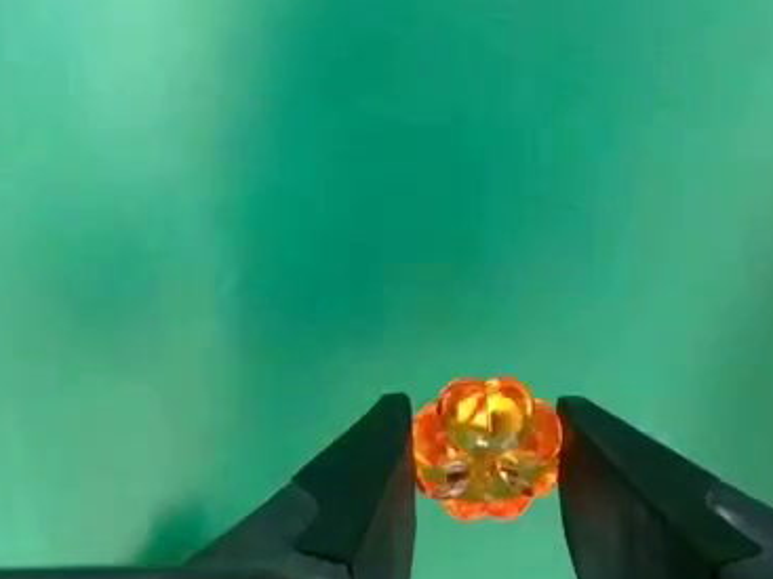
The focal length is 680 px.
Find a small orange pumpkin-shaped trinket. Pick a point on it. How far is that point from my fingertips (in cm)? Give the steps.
Where the fingertips would meet: pixel (487, 431), depth ≈ 11.0 cm
Small orange pumpkin-shaped trinket: pixel (485, 449), depth ≈ 9.7 cm
Forward = object depth - fingertip depth = 9.7 - 11.0 = -1.3 cm
Right of the fingertips ≈ -0.1 cm
Down from the fingertips ≈ 0.0 cm
Straight-line distance = √(forward² + right² + down²) = √((-1.3)² + (-0.1)² + 0.0²) = 1.3 cm
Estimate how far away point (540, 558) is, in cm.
16.3
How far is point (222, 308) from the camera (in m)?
0.124
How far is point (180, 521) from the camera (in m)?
0.140
